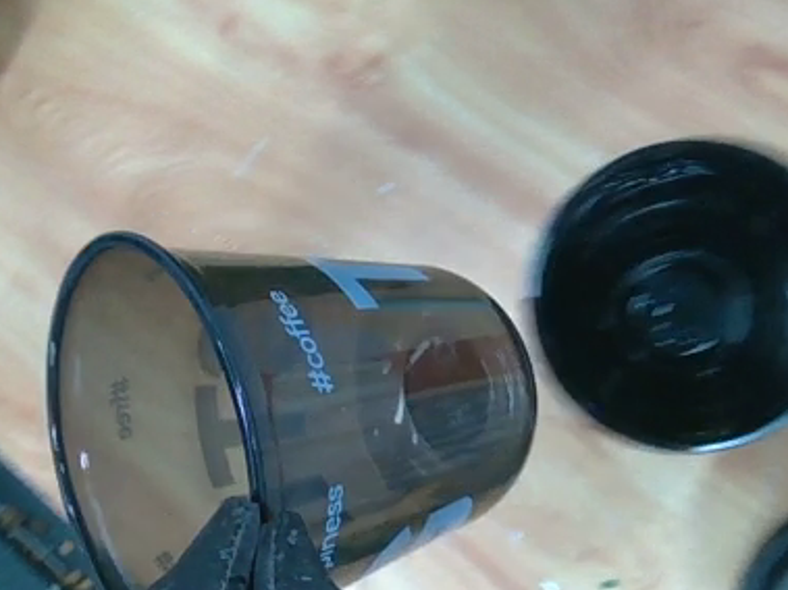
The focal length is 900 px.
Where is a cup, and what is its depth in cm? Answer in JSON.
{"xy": [308, 385], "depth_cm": 15.7}
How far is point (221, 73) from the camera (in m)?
0.440
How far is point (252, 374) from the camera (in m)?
0.147
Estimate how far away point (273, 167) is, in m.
0.433
